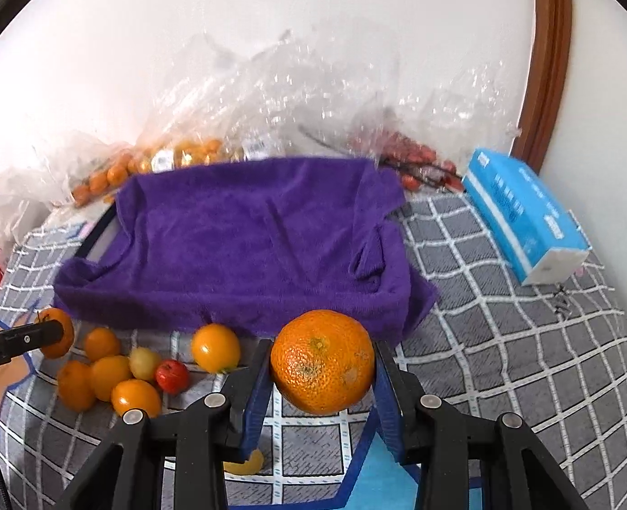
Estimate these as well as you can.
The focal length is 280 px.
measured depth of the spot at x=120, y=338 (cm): 19.3
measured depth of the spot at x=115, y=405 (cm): 13.5
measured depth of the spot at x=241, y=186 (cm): 32.5
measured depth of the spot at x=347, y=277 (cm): 22.6
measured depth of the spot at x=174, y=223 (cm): 29.3
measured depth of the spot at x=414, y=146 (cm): 35.1
